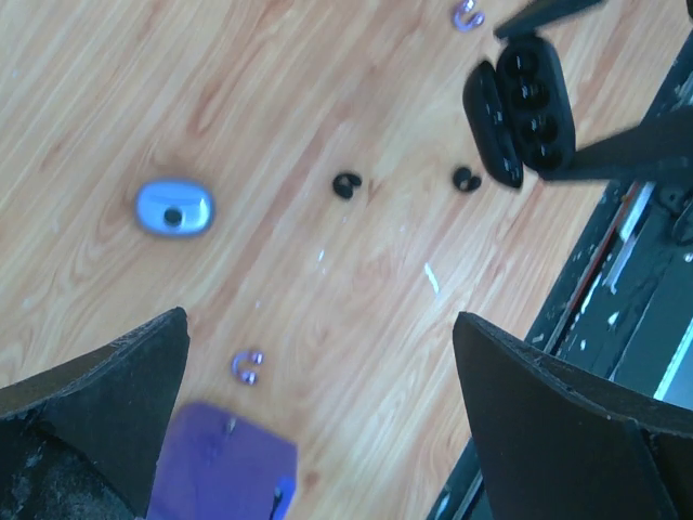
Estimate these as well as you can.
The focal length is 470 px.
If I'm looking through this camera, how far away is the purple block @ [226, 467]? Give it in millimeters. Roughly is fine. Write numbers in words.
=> three hundred fifteen millimetres
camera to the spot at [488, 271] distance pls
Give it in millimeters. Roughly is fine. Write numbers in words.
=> four hundred fifty-two millimetres
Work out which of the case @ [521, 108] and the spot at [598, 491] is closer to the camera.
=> the spot at [598, 491]
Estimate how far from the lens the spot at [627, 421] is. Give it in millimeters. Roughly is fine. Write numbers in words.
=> sixty-nine millimetres
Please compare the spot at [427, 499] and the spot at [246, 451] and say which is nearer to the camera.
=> the spot at [246, 451]
